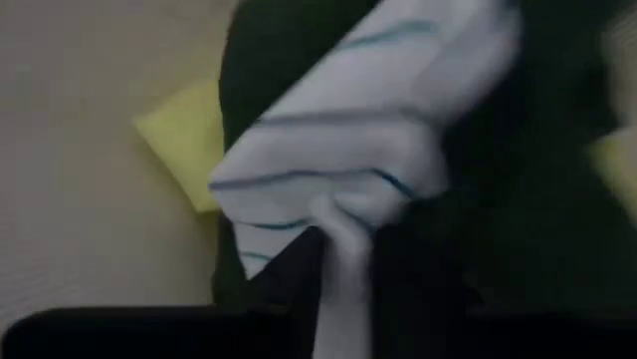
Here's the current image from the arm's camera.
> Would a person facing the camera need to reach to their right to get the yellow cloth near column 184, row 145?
yes
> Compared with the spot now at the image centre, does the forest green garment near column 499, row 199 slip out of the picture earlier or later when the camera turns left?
earlier
